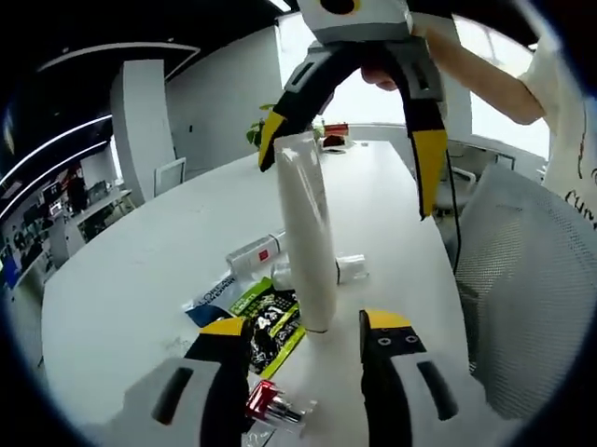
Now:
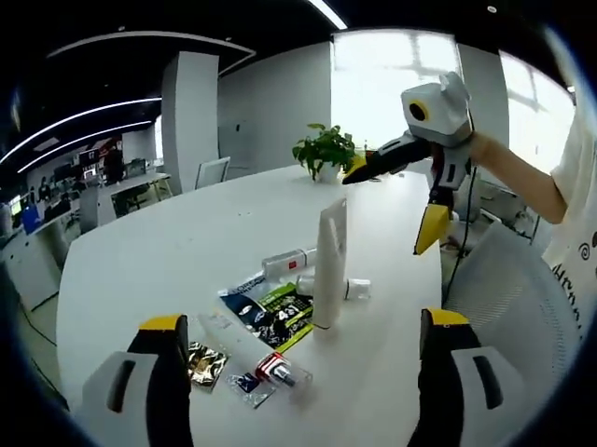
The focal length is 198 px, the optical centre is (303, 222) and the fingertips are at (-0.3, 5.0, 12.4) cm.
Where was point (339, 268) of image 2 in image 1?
[323, 240]
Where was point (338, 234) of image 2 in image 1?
[312, 189]
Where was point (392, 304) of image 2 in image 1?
[399, 279]
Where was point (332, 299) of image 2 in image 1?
[322, 287]
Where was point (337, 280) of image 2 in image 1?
[323, 257]
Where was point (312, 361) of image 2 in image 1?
[316, 377]
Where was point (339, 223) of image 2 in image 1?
[310, 174]
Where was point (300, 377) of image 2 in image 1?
[306, 406]
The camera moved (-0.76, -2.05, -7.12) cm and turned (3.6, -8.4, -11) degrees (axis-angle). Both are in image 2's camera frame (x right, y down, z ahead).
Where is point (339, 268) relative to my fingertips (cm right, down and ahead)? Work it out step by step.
In image 1: (323, 240)
Lens distortion: small
With the camera's turn undone = (323, 240) rotated by (-3.6, 8.4, 11) degrees = (348, 260)
Shift in x = 348 − 339 = 9 px, too small to triangulate
Depth by eye ≈ 19.0 cm
Right of the camera ≈ 3.6 cm
Down from the camera ≈ 4.5 cm
From the fingertips = (right, down, depth) − fingertips = (3.6, 4.5, 19.0) − (-0.3, 5.0, 12.4) = (3.9, -0.5, 6.6) cm
Between the fingers? no
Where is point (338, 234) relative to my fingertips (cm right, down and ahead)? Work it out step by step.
In image 1: (312, 189)
Lens distortion: small
With the camera's turn undone = (312, 189) rotated by (-3.6, 8.4, 11) degrees = (346, 206)
Shift in y = 206 − 234 = -28 px
Pixels from centre = 206 − 222 = -16 px
Depth = (focal length × move down − pixels from centre × move ahead) / shift = (198 × (-2.05) − (-16) × (-7.12)) / (-28) = (-405.9 − 113.92) / (-28) = -519.82 / (-28) = 18.6 cm
Right of the camera = (x − centre x) × depth / focal length = (338 − 303) × 18.6 / 198 = 3.3 cm
Down from the camera = (y − centre y) × depth / focal length = (234 − 222) × 18.6 / 198 = 1.1 cm
From the fingertips = (right, down, depth) − fingertips = (3.3, 1.1, 18.6) − (-0.3, 5.0, 12.4) = (3.6, -3.9, 6.2) cm
Between the fingers? no
